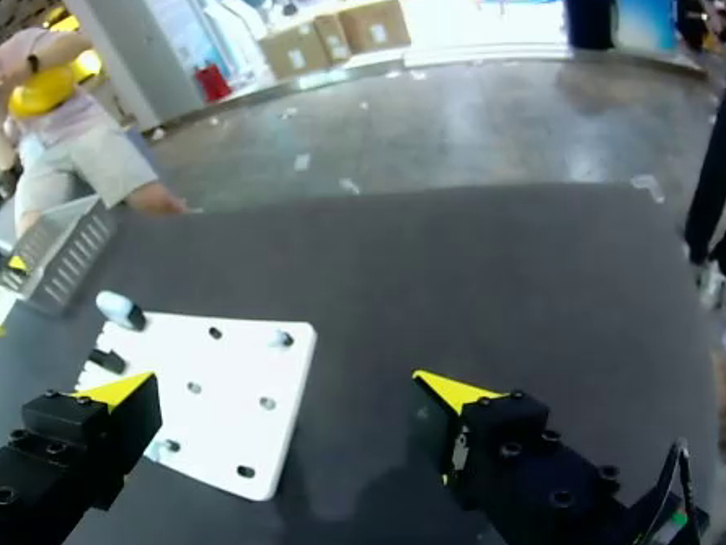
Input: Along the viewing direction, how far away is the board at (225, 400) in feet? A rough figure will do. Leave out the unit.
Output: 1
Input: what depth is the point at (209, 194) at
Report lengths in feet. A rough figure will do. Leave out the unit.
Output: 6
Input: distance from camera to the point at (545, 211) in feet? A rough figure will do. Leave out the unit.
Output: 1
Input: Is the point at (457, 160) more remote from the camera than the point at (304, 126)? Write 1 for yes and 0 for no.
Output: 0
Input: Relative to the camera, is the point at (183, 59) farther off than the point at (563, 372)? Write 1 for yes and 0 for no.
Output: 1
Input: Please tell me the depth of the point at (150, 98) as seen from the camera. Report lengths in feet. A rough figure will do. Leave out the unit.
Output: 9
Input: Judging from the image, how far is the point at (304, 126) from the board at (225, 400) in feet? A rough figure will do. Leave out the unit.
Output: 7
